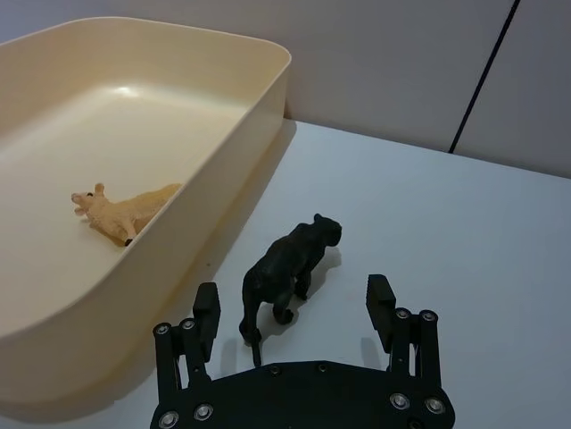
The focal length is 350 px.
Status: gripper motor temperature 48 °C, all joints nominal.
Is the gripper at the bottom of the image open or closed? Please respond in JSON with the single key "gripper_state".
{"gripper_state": "open"}
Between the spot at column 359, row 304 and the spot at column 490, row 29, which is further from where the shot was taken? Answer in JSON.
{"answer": "spot at column 490, row 29"}
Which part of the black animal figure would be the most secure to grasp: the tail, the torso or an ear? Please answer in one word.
Torso
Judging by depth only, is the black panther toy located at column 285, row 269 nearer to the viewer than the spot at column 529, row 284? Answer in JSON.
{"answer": true}
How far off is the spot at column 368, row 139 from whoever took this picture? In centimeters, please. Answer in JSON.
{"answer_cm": 38.4}
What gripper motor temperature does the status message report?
It reports 48 °C.
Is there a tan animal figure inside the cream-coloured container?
Yes, there is.
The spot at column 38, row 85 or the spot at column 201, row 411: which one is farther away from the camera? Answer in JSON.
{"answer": "spot at column 38, row 85"}
